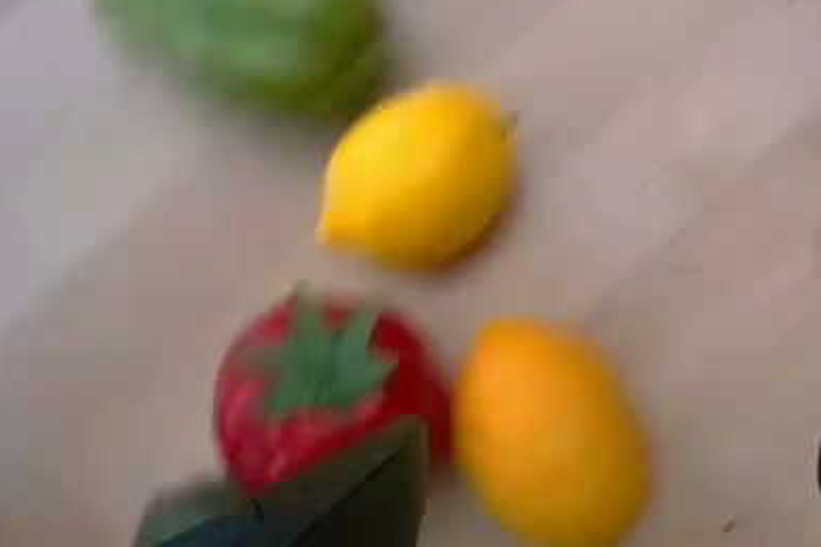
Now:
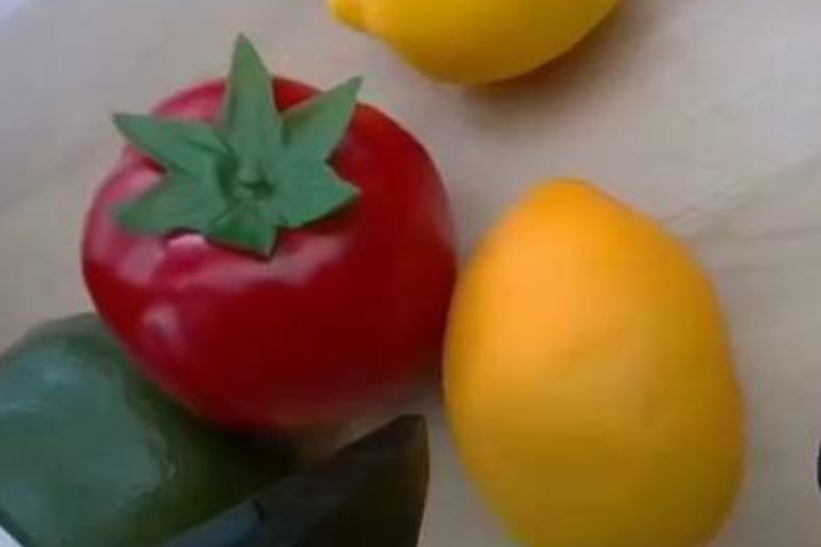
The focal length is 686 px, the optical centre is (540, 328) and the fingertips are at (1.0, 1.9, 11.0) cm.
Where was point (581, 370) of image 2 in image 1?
[543, 439]
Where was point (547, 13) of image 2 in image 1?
[467, 214]
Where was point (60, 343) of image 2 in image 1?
[194, 501]
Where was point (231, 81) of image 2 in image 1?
[294, 314]
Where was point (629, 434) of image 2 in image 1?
[582, 469]
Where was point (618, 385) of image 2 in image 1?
[568, 446]
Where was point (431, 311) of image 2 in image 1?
[438, 421]
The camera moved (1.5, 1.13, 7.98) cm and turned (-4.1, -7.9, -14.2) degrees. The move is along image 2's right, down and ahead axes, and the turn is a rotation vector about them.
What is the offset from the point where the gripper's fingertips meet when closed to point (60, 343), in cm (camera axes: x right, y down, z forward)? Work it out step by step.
In image 1: (194, 501)
Lens distortion: small
Without the rotation = (194, 501) rotated by (4.1, 7.9, 14.2) degrees = (285, 369)
Parallax in x = 285 - 60 = 225 px
Pixels from centre = 285 - 540 = -255 px
Depth = (focal length * move right - pixels from centre * move ahead) / parallax = (686 * 1.5 - (-255) * 7.98) / 225 = (1029 - (-2034.9)) / 225 = 3063.9 / 225 = 13.6 cm
Right of the camera = (x - centre x) * depth / focal length = (60 - 540) * 13.6 / 686 = -9.5 cm
Down from the camera = (y - centre y) * depth / focal length = (343 - 328) * 13.6 / 686 = 0.3 cm
From the fingertips = (right, down, depth) - fingertips = (-9.5, 0.3, 13.6) - (1.0, 1.9, 11.0) = (-10.5, -1.6, 2.6) cm
Between the fingers? no
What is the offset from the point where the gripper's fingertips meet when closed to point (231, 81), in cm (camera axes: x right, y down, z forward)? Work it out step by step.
In image 1: (294, 314)
Lens distortion: small
Without the rotation = (294, 314) rotated by (4.1, 7.9, 14.2) degrees = (411, 220)
Parallax in x = 411 - 231 = 180 px
Pixels from centre = 411 - 540 = -129 px
Depth = (focal length * move right - pixels from centre * move ahead) / parallax = (686 * 1.5 - (-129) * 7.98) / 180 = (1029 - (-1029.42)) / 180 = 2058.42 / 180 = 11.4 cm
Right of the camera = (x - centre x) * depth / focal length = (231 - 540) * 11.4 / 686 = -5.1 cm
Down from the camera = (y - centre y) * depth / focal length = (81 - 328) * 11.4 / 686 = -4.1 cm
From the fingertips = (right, down, depth) - fingertips = (-5.1, -4.1, 11.4) - (1.0, 1.9, 11.0) = (-6.1, -6.0, 0.4) cm
Between the fingers? no
